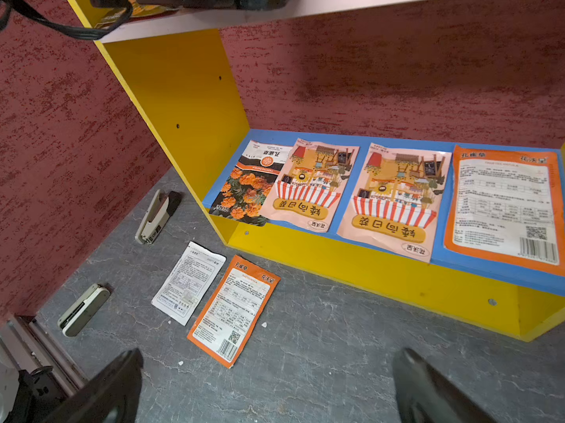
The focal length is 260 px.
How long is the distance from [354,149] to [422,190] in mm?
126

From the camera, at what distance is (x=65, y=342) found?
1.683 feet

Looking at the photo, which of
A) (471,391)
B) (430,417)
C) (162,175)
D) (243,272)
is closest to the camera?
(430,417)

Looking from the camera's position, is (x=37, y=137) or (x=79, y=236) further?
(x=79, y=236)

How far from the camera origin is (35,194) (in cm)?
57.2

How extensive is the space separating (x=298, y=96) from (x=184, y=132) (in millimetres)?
379

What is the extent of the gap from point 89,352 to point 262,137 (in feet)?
1.733

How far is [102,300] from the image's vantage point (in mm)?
547

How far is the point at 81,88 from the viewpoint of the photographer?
1.988ft

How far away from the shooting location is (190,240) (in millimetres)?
611

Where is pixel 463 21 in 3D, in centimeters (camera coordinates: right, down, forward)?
(28.5, -28.2, 44.9)

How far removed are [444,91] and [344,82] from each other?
0.634ft

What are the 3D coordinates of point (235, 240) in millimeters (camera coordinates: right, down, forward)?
(-105, 58, 572)

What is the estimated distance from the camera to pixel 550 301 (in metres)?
0.333

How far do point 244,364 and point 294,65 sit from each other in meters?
0.598

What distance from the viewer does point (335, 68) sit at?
1.956ft

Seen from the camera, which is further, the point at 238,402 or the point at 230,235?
the point at 230,235

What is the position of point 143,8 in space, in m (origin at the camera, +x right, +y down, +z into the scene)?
(-0.132, -0.178, 0.241)

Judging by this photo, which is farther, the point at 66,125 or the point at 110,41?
the point at 66,125

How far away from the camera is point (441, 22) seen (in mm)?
460

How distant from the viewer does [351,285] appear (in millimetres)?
473

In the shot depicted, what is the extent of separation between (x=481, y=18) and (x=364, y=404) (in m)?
0.564

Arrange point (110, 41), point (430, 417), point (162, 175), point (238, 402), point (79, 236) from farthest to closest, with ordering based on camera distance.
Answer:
point (162, 175)
point (79, 236)
point (238, 402)
point (110, 41)
point (430, 417)
